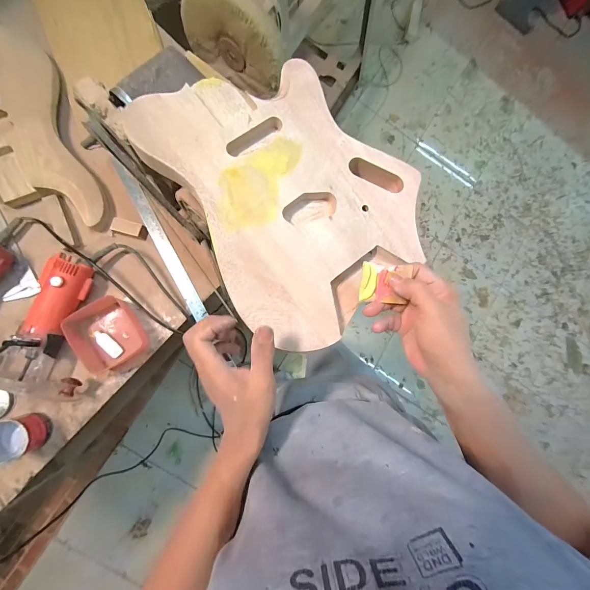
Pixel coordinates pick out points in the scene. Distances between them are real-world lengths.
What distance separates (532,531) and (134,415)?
4.457 feet

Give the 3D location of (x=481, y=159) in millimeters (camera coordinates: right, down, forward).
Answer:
(998, -723, 1567)

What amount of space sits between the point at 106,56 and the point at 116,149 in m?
0.423

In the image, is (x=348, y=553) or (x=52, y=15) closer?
(x=348, y=553)

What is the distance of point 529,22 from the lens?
5.337 feet

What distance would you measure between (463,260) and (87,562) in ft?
6.860

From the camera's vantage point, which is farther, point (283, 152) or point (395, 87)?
point (395, 87)

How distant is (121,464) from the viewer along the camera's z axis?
1.170m

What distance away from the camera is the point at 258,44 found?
0.621 m

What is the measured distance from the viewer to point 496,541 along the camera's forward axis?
0.180 metres

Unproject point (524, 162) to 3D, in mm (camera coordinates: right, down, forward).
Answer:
(1249, -724, 1598)

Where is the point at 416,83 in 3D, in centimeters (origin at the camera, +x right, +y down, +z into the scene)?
(63.8, -110.8, 153.8)

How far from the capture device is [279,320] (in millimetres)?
349

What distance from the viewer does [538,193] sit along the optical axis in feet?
5.309

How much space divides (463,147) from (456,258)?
601 mm

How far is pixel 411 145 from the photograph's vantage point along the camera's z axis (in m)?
1.509

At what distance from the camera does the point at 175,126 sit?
36.3cm

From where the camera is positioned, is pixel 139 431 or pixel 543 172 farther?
pixel 543 172

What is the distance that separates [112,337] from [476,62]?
2.212 m

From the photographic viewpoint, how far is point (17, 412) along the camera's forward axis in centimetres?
55.1

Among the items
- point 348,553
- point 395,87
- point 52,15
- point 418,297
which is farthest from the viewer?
point 395,87

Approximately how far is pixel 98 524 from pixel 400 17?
2.692m

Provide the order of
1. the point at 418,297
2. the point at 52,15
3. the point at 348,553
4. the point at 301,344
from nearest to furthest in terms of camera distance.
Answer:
the point at 348,553 < the point at 418,297 < the point at 301,344 < the point at 52,15
